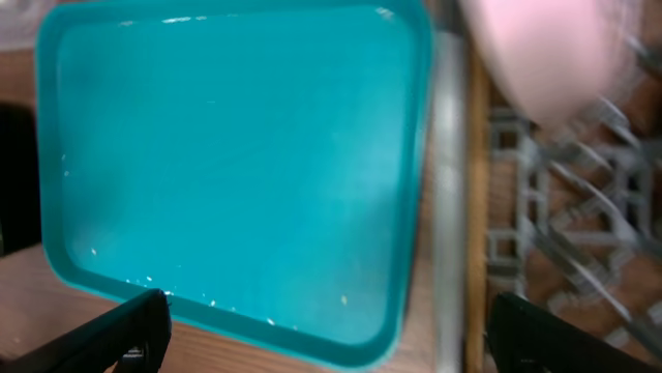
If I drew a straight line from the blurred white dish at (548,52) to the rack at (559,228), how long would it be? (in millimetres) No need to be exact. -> 165 millimeters
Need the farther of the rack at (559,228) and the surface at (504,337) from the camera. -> The rack at (559,228)
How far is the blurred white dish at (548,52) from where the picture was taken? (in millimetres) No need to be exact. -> 91 millimeters
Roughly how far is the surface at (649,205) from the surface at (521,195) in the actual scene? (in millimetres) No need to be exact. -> 67 millimeters
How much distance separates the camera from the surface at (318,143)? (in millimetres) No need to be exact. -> 274 millimeters
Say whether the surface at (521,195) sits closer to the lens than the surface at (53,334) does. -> Yes
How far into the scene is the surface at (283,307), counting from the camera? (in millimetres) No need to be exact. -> 299 millimeters
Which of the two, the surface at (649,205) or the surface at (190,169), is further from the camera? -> The surface at (190,169)
